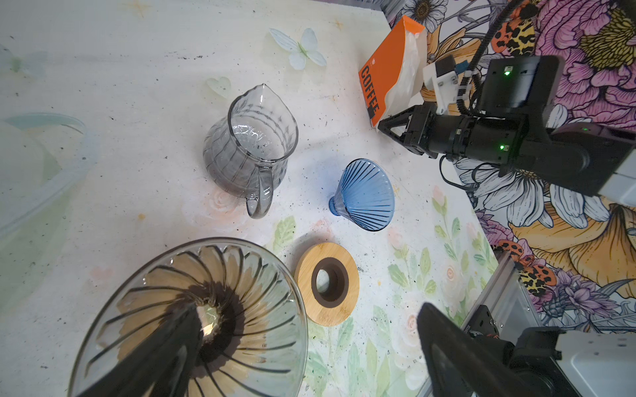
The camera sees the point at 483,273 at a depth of 53.1 centimeters.
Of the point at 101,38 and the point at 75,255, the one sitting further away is the point at 101,38.
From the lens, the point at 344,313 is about 30.2 centimeters away.
